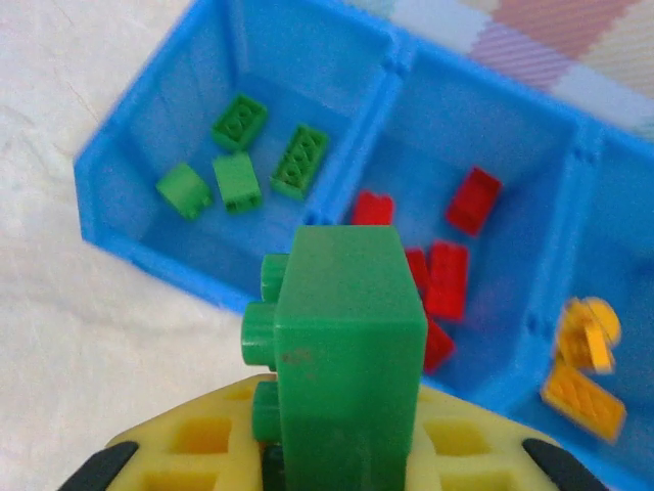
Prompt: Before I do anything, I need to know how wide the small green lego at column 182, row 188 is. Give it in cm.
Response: Roughly 4.0 centimeters.

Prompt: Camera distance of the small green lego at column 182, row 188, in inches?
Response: Roughly 13.0 inches.

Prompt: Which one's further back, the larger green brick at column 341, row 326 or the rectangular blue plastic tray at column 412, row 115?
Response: The rectangular blue plastic tray.

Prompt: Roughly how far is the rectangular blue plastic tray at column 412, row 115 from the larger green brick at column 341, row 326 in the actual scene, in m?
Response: Roughly 0.339 meters.

